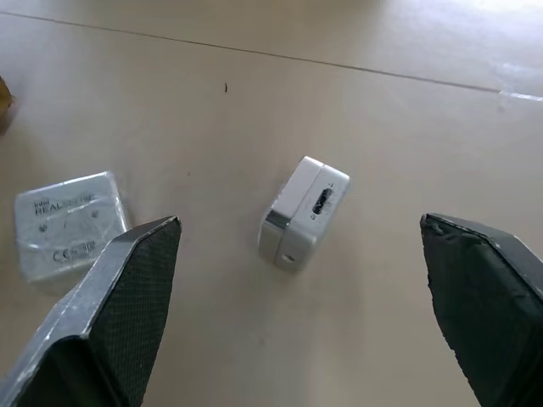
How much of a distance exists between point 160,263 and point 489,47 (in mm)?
324

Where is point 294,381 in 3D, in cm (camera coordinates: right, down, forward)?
(1.0, 6.8, 12.5)

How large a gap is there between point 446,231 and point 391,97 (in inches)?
6.91

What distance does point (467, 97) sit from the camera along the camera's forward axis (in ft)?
0.807

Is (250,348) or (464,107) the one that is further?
(464,107)

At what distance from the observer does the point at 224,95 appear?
21.3cm

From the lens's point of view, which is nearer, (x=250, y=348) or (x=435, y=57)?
(x=250, y=348)

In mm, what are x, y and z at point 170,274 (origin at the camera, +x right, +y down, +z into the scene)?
(-27, 21, 94)

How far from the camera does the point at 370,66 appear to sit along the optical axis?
250mm

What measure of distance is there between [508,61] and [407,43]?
0.086 m

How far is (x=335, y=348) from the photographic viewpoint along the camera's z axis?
13.2 centimetres

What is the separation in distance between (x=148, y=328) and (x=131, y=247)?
1.9 cm

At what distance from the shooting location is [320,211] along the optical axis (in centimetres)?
13.0

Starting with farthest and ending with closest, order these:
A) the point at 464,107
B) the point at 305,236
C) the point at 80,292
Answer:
the point at 464,107 > the point at 305,236 > the point at 80,292

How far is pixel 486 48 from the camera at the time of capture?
0.279 m

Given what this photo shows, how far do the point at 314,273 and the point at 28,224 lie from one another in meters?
0.118

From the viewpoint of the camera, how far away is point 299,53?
9.70 inches

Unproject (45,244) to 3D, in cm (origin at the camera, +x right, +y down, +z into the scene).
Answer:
(-8.6, 1.7, 12.8)

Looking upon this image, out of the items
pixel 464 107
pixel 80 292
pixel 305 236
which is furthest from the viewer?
pixel 464 107

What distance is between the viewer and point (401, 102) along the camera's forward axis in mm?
234

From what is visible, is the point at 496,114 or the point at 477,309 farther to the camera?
the point at 496,114

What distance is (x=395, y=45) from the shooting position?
26.7 cm
